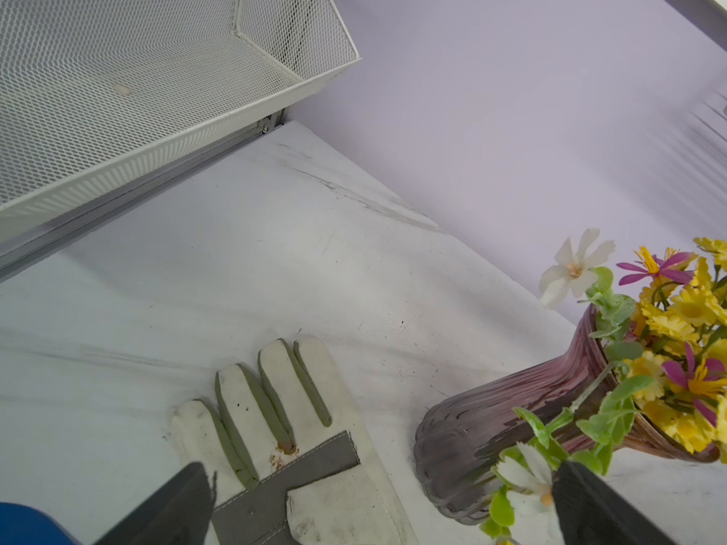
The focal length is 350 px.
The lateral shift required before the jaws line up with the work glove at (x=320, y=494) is 5.5 cm left.
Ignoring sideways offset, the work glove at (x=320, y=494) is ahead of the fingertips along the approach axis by 11.9 cm.
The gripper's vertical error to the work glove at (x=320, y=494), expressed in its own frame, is 18.1 cm down.
